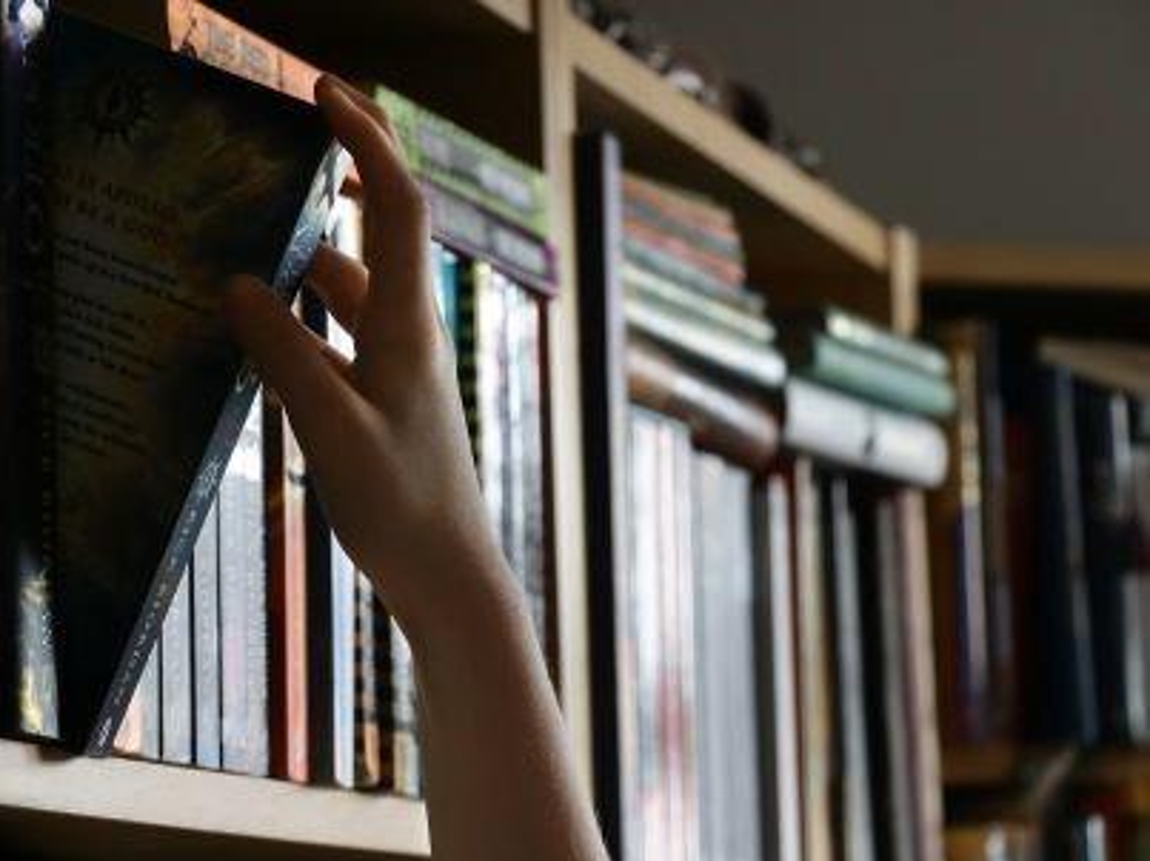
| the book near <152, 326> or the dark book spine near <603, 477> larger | The dark book spine. |
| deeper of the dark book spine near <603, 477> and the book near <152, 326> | The dark book spine. |
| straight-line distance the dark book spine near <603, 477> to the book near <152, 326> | 1.3 ft. |
